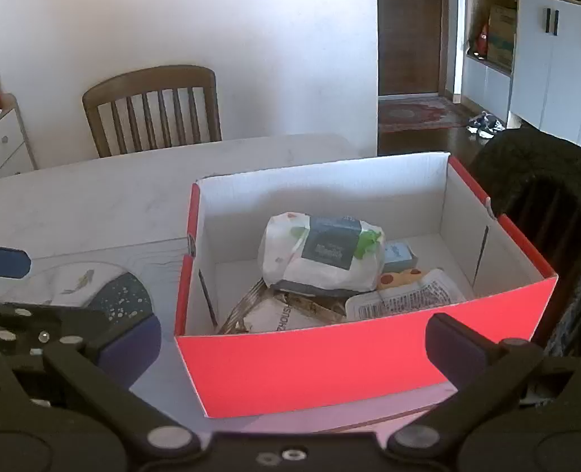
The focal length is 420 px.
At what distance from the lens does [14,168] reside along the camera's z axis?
1.13 metres

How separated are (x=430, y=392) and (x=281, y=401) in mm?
120

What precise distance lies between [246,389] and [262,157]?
0.45 m

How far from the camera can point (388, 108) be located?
2741 millimetres

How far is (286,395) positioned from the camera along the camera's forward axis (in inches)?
11.33

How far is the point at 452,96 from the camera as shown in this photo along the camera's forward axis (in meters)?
2.81

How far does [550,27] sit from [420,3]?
1.11m

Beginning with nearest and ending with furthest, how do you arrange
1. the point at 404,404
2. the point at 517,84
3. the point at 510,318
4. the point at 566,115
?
the point at 510,318 → the point at 404,404 → the point at 566,115 → the point at 517,84

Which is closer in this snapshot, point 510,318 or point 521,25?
point 510,318

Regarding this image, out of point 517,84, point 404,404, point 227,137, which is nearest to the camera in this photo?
point 404,404

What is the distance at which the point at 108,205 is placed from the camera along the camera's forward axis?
0.58 meters

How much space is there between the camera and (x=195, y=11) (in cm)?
110.5

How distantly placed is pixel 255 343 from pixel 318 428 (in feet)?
0.34

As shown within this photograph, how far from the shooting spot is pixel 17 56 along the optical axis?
105.3cm

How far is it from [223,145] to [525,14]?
2.08 meters

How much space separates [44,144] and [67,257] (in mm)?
1010

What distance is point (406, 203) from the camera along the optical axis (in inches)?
17.25

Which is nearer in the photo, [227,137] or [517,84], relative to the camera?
[227,137]

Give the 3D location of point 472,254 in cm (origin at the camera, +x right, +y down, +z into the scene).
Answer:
(17.8, 2.0, 38.4)

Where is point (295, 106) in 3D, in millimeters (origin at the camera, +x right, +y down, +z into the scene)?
(17, -426, 1334)

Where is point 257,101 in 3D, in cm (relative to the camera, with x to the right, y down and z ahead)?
(-10.9, -43.5, 130.5)

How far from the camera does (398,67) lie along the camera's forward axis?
2.77 m

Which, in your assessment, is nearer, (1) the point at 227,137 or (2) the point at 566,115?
(1) the point at 227,137
